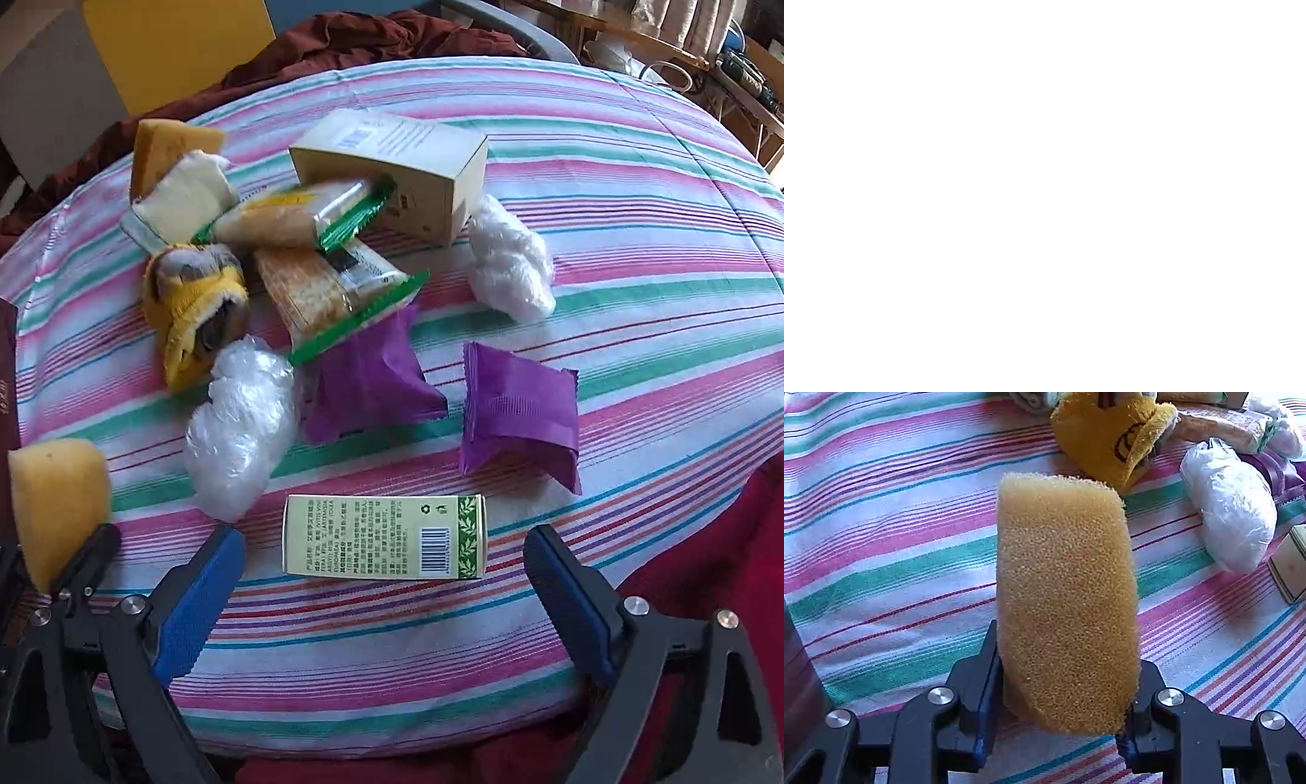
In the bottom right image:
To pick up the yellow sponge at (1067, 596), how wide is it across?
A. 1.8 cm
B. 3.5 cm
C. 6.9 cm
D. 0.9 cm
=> B.
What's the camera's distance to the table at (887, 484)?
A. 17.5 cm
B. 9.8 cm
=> A.
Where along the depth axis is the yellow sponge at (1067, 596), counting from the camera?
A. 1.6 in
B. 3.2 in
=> B.
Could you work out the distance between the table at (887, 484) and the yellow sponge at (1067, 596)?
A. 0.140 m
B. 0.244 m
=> A.
